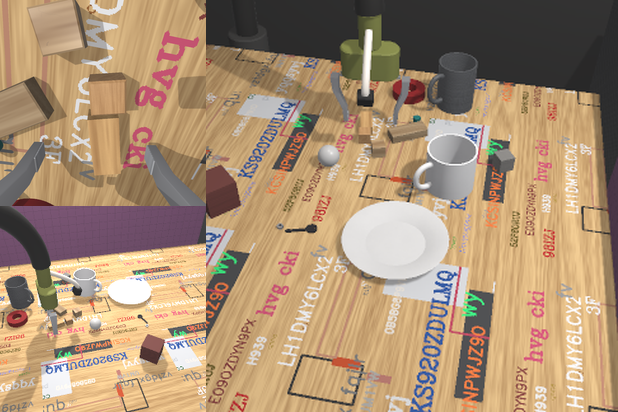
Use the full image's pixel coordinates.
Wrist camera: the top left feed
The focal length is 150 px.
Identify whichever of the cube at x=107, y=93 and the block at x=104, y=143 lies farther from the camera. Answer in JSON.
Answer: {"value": "block"}
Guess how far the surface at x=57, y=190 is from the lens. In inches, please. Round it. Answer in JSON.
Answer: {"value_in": 6}
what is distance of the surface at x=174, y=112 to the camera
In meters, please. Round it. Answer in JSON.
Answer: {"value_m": 0.13}
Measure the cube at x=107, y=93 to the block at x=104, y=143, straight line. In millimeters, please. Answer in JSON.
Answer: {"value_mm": 43}
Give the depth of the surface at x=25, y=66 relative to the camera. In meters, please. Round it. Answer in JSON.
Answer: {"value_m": 0.11}
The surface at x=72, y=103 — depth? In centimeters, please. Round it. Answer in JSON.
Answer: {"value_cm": 12}
